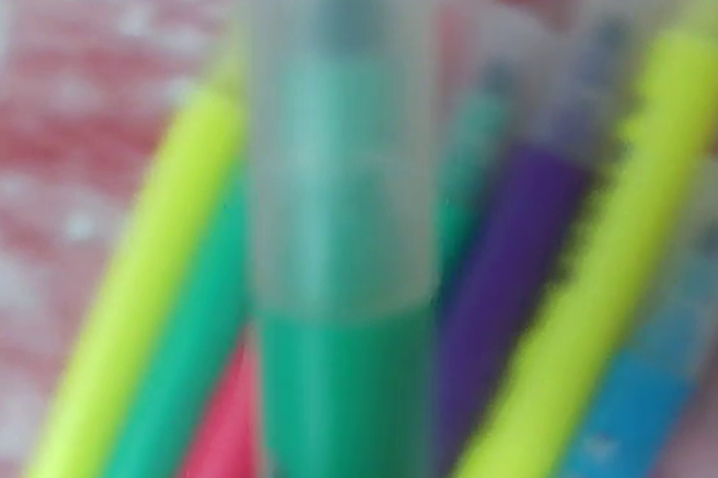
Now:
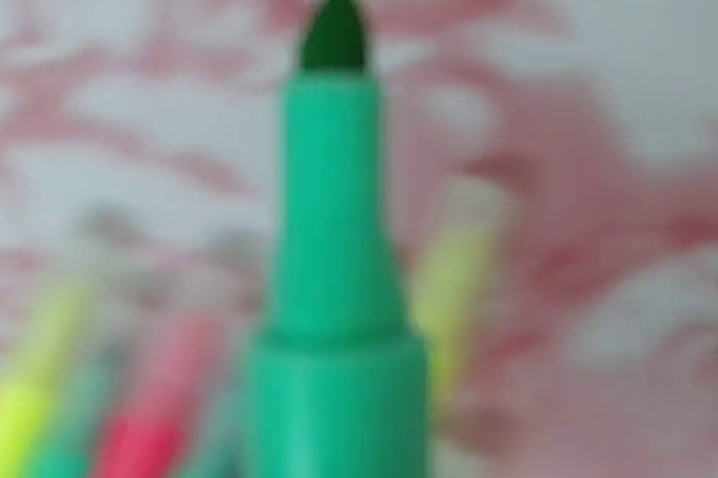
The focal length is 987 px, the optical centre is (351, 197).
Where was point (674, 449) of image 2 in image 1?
out of view
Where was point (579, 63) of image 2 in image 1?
out of view
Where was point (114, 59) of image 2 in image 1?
out of view
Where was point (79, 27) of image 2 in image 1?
out of view
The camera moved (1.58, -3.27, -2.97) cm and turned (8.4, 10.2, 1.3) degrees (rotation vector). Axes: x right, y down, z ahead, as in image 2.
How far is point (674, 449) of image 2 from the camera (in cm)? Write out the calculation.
Match in image 1: out of view, so can't triangulate
Depth by eye: about 19.3 cm
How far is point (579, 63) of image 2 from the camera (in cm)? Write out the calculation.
Match in image 1: out of view, so can't triangulate
Depth by eye: about 21.4 cm
